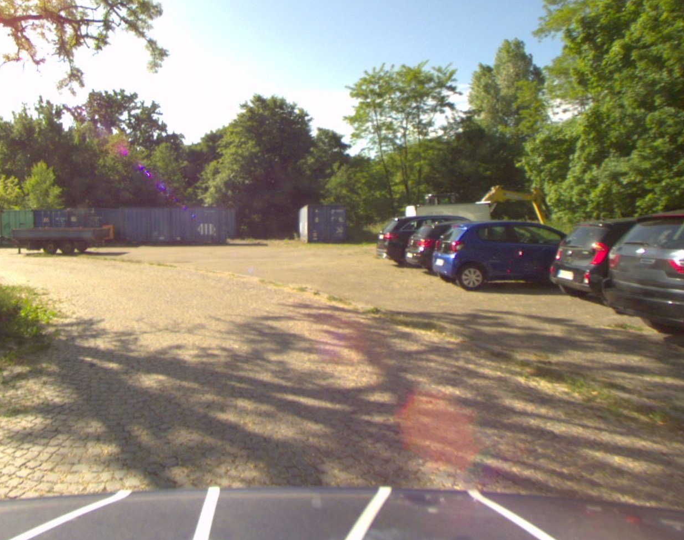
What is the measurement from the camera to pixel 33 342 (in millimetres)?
6378

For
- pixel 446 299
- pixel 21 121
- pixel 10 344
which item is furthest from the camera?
pixel 21 121

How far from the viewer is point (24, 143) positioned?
150ft

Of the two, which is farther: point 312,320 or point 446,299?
point 446,299

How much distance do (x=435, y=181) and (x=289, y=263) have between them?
1165 inches

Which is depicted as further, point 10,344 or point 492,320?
point 492,320

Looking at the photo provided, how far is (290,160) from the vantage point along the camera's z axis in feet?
184

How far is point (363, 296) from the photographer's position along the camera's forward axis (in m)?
11.8

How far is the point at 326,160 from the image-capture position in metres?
71.7

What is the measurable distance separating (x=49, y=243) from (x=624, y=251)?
25.1 metres

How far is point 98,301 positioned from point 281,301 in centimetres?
400

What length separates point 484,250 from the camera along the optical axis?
11658 mm

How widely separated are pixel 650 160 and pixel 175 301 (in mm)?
21350

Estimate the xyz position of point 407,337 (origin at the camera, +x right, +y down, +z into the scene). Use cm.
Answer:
(83, 97, 794)

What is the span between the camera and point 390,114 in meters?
51.7

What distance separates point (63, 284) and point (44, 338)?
260 inches

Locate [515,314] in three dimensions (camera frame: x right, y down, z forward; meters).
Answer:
(2.80, 0.74, 9.93)

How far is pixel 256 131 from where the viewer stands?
48325 mm

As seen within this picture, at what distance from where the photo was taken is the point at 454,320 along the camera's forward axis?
9.23m

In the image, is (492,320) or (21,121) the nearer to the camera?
(492,320)

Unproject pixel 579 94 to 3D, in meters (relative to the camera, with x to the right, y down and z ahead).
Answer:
(13.05, -10.33, 33.18)

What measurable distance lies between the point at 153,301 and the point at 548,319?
723 cm

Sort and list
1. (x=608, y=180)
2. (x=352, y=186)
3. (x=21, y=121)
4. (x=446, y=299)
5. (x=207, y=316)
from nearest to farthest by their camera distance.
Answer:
(x=207, y=316) < (x=446, y=299) < (x=608, y=180) < (x=21, y=121) < (x=352, y=186)
